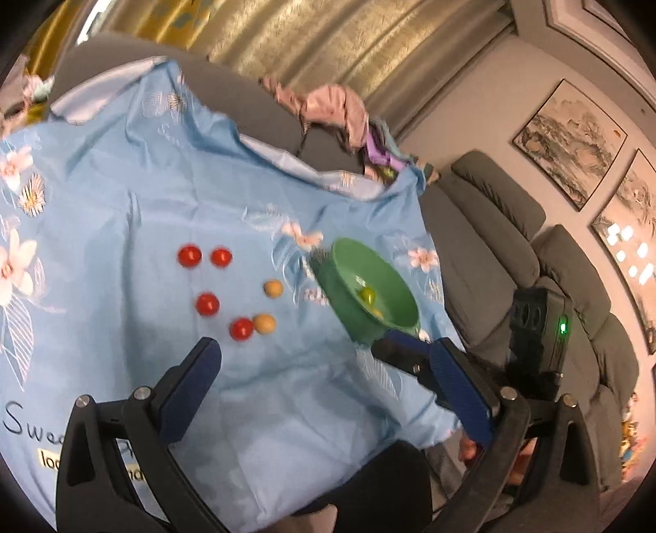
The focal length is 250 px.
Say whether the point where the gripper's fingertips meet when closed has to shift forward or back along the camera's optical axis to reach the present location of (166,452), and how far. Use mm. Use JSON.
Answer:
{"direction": "back", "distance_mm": 90}

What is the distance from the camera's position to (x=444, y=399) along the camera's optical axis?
130 millimetres

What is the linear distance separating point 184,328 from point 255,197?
0.351 meters

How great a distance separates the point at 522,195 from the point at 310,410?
4.457ft

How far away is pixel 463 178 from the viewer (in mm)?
1114

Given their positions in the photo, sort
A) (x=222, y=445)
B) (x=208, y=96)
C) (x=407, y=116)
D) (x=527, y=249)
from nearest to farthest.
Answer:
(x=222, y=445)
(x=208, y=96)
(x=527, y=249)
(x=407, y=116)

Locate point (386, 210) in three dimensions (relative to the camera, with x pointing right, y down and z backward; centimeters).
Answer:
(21.8, -21.7, -91.0)

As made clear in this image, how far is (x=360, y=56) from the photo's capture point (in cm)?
92.5

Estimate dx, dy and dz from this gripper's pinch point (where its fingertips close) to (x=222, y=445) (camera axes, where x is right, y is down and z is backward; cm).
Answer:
(-9.1, 11.7, -3.0)

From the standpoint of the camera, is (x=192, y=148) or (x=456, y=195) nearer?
(x=192, y=148)

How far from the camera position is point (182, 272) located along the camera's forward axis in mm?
279

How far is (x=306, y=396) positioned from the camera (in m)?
0.259

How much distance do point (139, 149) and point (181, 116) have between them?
0.534 ft

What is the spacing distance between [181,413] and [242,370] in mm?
196

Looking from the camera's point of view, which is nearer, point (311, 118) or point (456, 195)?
point (311, 118)

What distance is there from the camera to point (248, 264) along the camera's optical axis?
371mm

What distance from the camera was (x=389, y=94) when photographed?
1207 millimetres

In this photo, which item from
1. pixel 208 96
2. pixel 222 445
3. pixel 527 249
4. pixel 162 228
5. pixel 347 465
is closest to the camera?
pixel 222 445

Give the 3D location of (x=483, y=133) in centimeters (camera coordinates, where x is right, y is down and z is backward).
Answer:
(97.3, -84.6, -119.2)

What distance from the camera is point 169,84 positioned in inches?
14.24

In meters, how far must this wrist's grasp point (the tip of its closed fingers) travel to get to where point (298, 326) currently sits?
0.224

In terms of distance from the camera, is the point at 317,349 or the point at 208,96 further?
the point at 208,96

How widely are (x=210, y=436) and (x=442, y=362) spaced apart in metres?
0.189

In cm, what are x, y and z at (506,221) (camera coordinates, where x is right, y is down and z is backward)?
(86.2, -22.7, -98.2)

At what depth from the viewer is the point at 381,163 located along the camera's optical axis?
32.94 inches

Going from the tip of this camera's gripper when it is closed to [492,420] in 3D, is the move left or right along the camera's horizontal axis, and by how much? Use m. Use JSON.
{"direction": "right", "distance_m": 0.050}

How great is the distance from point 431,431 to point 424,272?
56.0 centimetres
